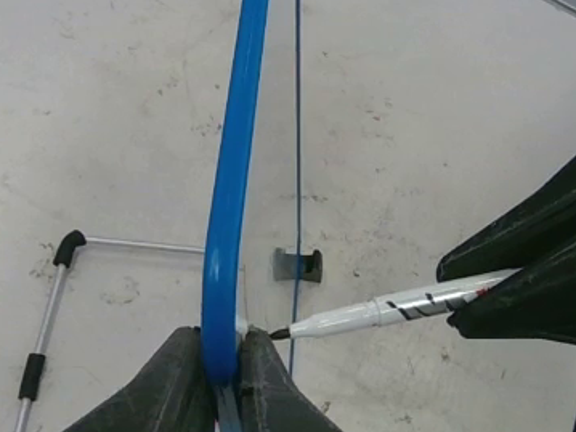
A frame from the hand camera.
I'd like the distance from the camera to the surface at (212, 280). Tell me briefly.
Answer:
Estimated at 114 mm.
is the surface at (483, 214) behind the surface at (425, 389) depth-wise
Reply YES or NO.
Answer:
YES.
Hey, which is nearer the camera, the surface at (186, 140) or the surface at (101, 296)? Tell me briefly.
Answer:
The surface at (101, 296) is the nearer one.
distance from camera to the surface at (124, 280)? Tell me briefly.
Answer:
Its depth is about 438 mm.
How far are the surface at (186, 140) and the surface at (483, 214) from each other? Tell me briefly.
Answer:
Somewhere around 234 mm.
